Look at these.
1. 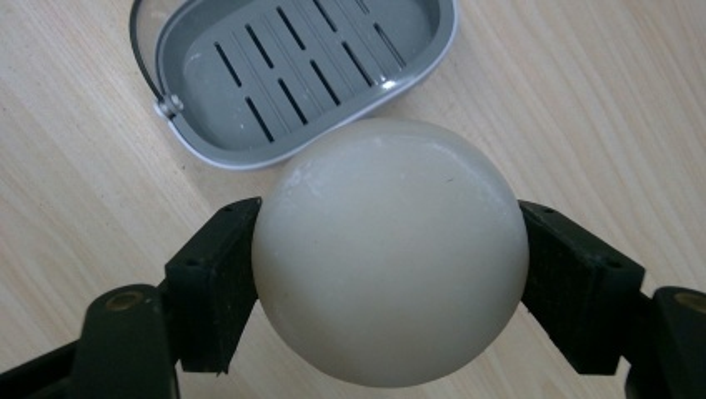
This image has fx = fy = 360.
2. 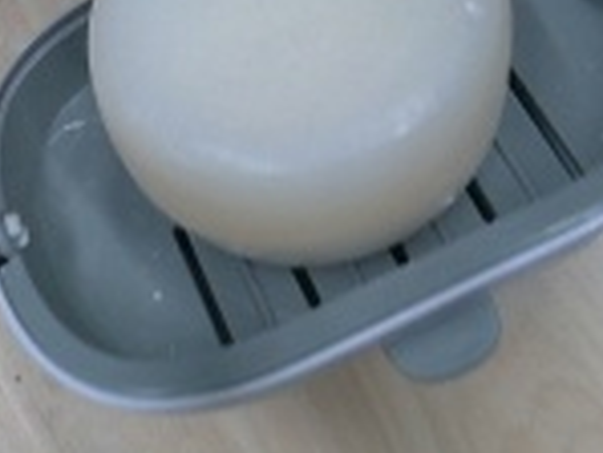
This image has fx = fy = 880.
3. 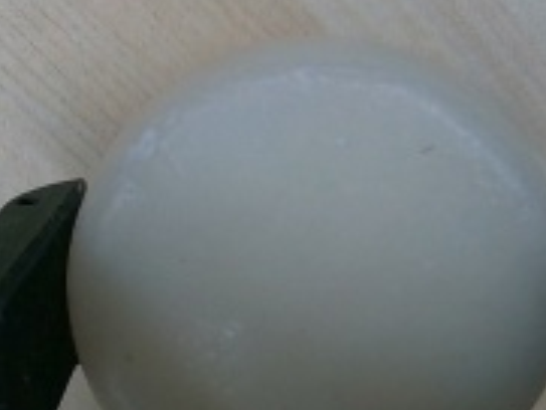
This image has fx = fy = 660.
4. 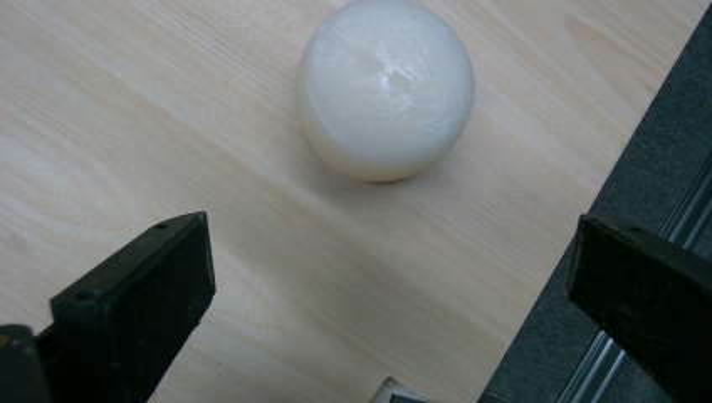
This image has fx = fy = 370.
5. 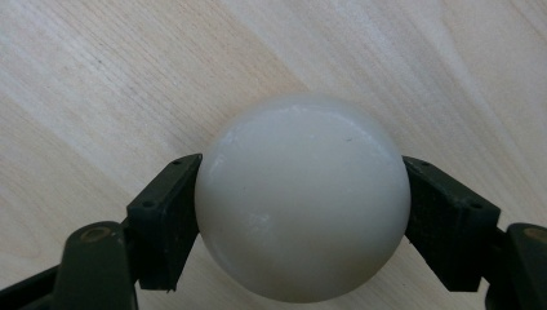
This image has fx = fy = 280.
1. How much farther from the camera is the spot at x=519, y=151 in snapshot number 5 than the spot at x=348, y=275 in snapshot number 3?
4.1cm
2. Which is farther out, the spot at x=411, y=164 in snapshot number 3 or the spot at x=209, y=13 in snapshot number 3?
The spot at x=209, y=13 in snapshot number 3
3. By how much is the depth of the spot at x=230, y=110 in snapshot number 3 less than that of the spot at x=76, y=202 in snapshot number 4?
7.1cm
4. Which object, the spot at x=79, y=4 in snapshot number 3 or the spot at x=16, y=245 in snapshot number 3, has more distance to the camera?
The spot at x=79, y=4 in snapshot number 3
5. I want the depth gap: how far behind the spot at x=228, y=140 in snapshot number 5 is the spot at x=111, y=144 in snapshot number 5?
3.5cm
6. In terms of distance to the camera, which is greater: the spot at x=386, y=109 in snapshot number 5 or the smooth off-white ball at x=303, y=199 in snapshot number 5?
The spot at x=386, y=109 in snapshot number 5
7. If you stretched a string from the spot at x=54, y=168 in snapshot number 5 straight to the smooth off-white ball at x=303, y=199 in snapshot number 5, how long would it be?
10.4cm
